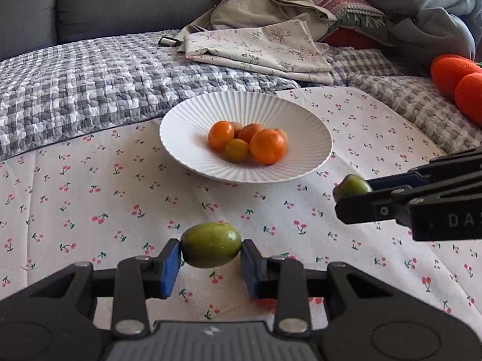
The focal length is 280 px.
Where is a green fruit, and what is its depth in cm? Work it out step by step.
Location: (211, 245)
Edge pixels: (209, 222), (213, 267)
Size in the image = sqrt((213 - 209)^2 + (267 - 222)^2) = 45 px
Physical size: about 2.4 cm
Depth = focal length * physical size / size in the image = 280 * 2.4 / 45 = 14.9 cm
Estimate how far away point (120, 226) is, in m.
0.267
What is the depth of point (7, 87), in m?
0.400
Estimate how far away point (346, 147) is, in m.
0.377
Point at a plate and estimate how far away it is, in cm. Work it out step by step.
Location: (304, 124)
Edge pixels: (159, 132), (332, 143)
Size in the image = sqrt((332 - 159)^2 + (143 - 132)^2) = 173 px
Physical size: about 20.9 cm
Depth = focal length * physical size / size in the image = 280 * 20.9 / 173 = 33.8 cm
